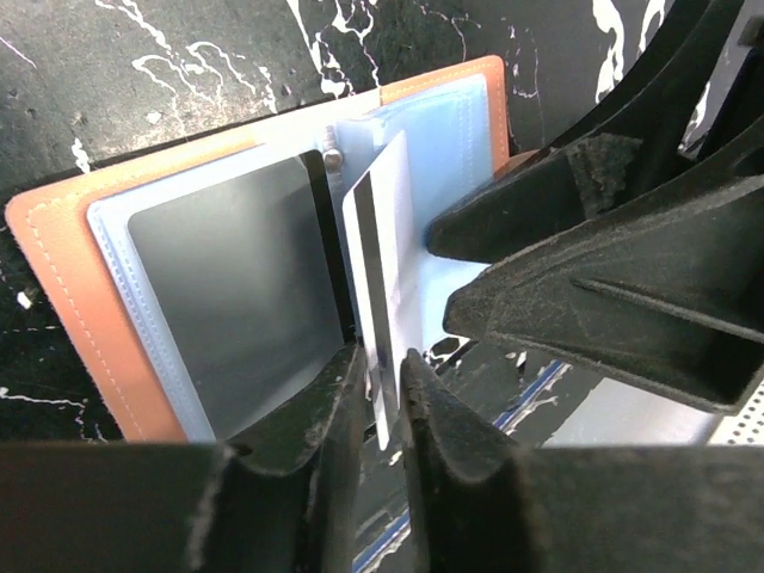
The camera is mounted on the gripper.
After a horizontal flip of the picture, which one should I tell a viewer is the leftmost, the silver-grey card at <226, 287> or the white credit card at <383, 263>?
the white credit card

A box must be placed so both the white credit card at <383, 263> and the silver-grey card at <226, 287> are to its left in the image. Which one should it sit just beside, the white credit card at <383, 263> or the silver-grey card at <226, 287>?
the white credit card

